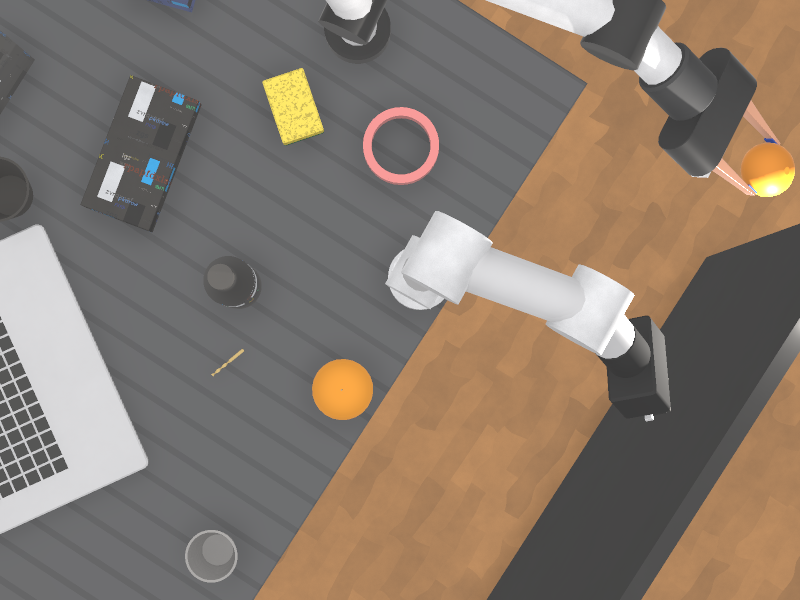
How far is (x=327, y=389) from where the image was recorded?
7.206 ft

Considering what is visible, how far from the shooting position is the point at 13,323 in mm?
2256

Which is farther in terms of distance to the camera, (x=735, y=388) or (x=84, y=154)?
(x=84, y=154)

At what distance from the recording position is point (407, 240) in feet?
7.45

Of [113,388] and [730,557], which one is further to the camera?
[730,557]

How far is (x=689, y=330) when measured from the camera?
271.3cm

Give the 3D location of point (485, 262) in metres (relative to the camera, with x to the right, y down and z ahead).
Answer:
(0.081, -0.036, 1.665)

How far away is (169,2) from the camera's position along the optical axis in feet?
7.39

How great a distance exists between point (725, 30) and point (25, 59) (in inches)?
53.30

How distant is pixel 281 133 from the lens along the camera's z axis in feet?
7.38

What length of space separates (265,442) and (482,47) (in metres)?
0.58

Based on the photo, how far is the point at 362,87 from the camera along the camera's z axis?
2280 mm

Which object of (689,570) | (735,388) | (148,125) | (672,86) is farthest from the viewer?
(689,570)

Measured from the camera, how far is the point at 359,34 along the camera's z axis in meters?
2.10

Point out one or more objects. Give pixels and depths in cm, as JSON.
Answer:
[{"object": "cup", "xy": [211, 556], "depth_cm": 225.2}, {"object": "box", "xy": [141, 153], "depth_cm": 224.0}]

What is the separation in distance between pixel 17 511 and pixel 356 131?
653 millimetres

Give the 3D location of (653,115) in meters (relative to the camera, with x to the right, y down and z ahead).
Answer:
(0.444, -0.323, 3.076)

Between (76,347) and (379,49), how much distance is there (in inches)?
21.44
